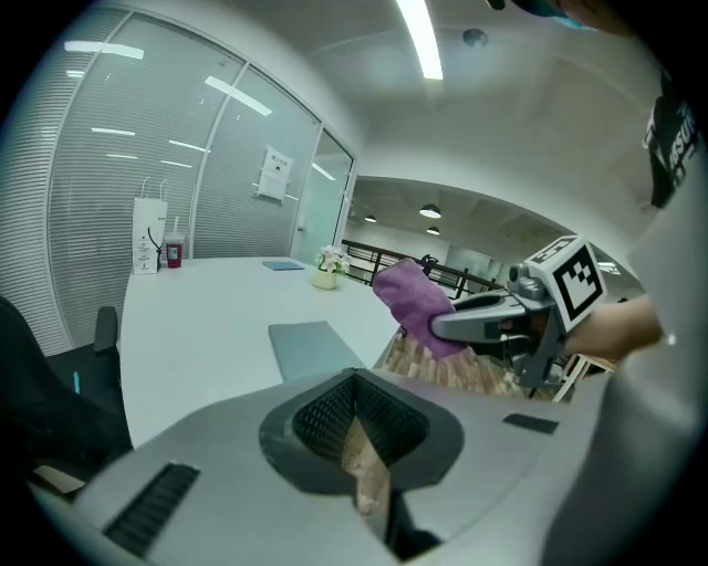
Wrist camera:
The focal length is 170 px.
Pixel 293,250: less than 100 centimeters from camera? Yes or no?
No.
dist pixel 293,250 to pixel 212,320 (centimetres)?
It comes to 190 centimeters.
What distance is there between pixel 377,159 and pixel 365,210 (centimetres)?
317 centimeters
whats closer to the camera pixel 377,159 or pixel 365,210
Pixel 377,159, by the look of it.
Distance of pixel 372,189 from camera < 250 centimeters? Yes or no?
No.
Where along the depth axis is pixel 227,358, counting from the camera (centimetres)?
24 centimeters or so.
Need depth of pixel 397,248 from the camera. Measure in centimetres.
Looks like 577 centimeters.
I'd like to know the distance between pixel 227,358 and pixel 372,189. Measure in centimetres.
Just about 519 centimeters.
